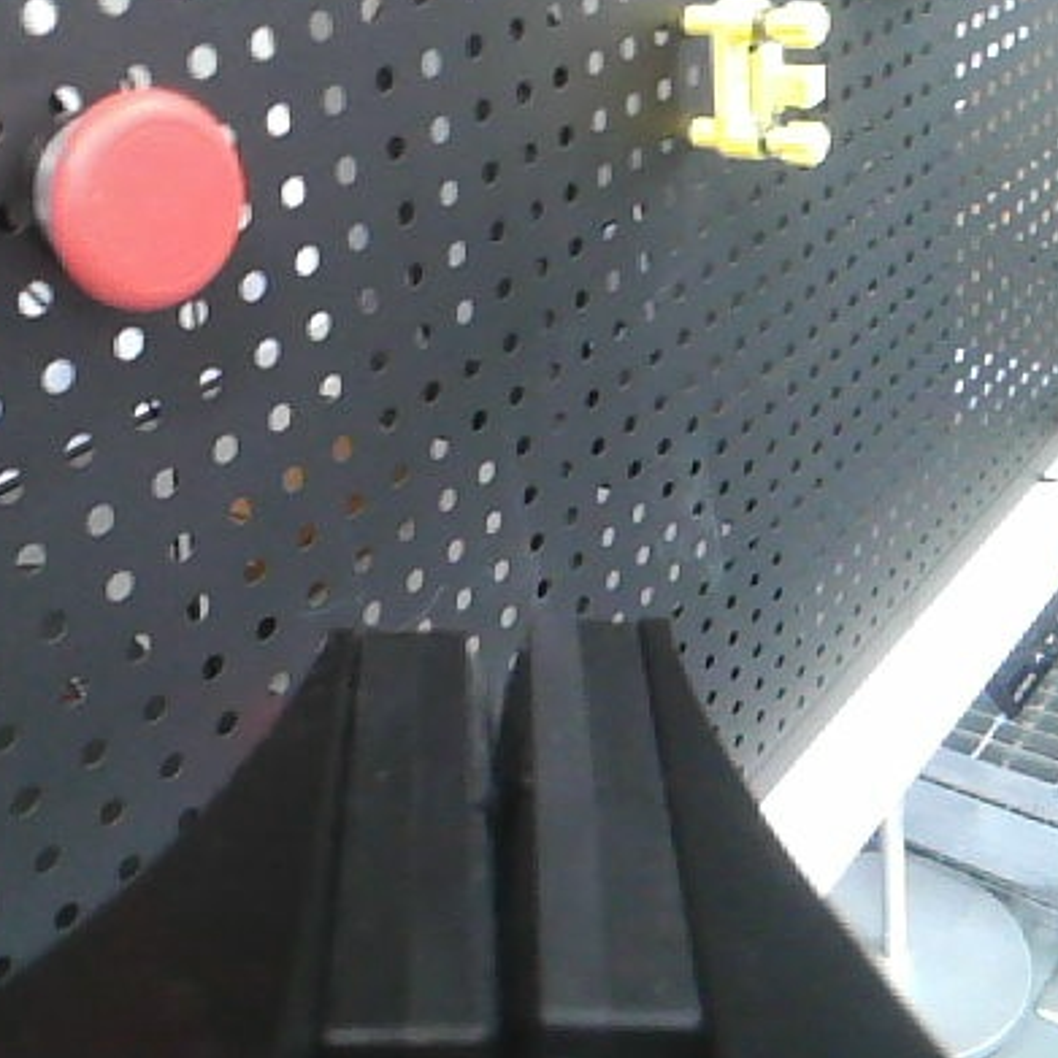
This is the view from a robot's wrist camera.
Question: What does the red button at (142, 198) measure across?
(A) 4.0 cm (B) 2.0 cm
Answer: A

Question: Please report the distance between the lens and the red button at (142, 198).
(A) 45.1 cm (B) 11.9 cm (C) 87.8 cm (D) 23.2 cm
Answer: D

